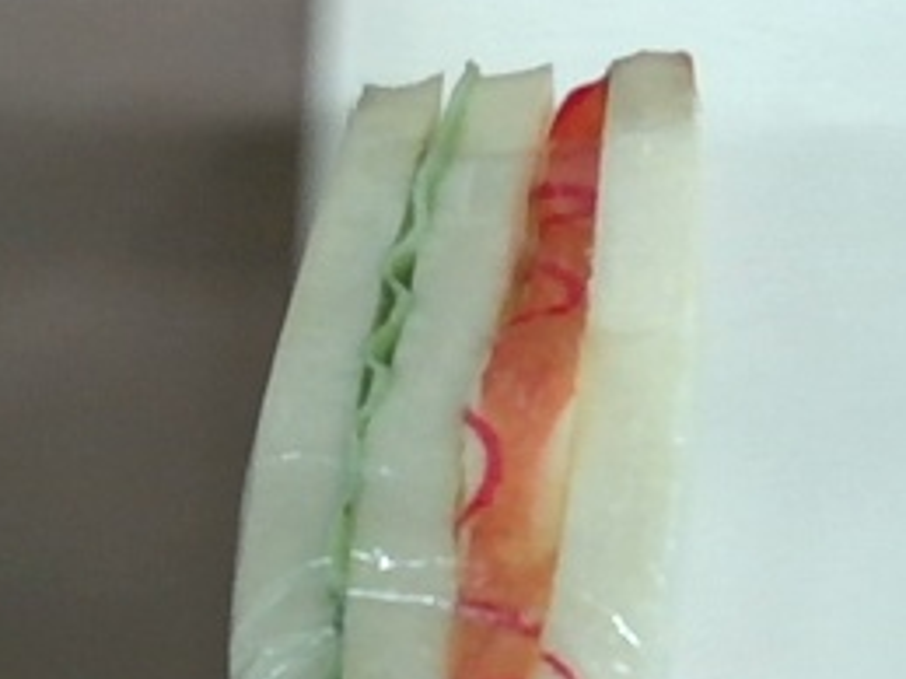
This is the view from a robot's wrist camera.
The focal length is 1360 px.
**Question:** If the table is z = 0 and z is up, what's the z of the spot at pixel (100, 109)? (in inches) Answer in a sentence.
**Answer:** Its height is 0.0in.

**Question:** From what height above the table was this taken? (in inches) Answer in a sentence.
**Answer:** The camera is at 11.2in.

